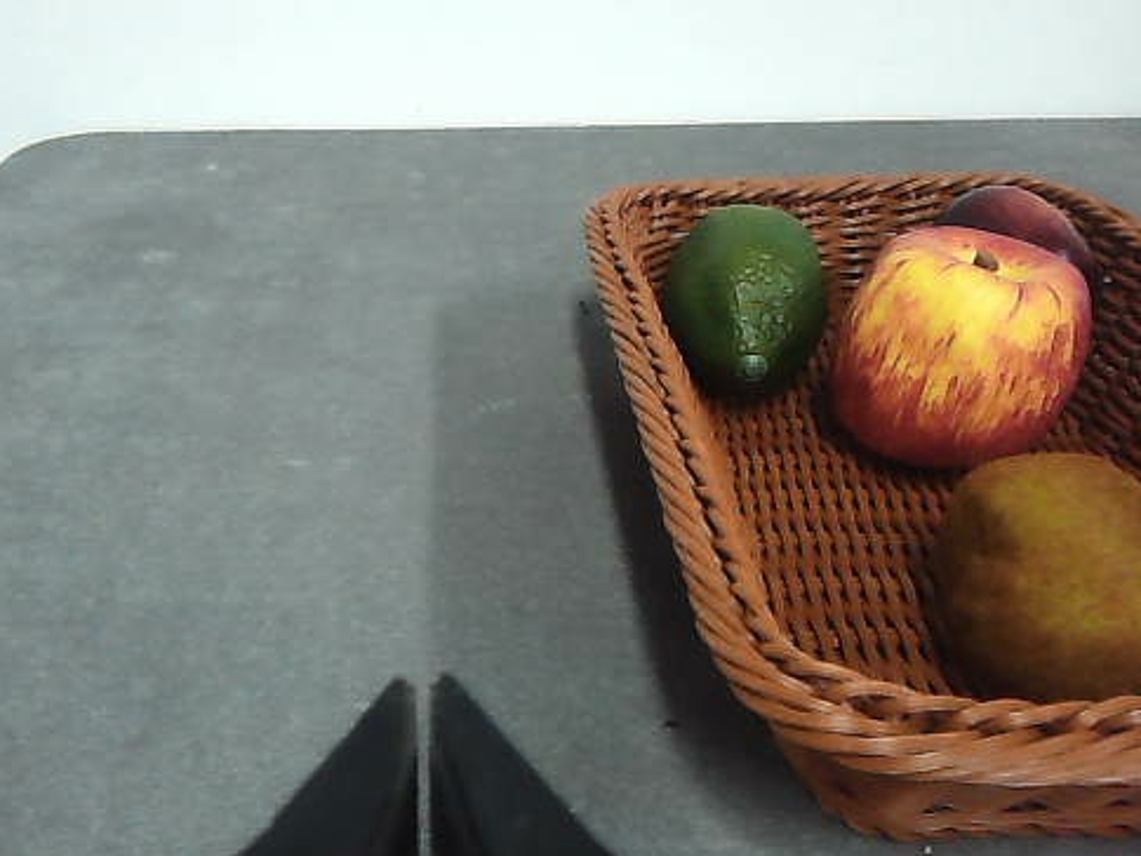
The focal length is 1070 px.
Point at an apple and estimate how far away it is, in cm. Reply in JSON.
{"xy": [963, 344], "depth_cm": 30.5}
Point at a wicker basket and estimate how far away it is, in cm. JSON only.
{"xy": [801, 535], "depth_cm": 31.9}
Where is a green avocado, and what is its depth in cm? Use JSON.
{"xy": [744, 288], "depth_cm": 35.7}
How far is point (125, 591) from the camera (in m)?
0.318
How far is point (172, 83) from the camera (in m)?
0.681
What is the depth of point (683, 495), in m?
0.251
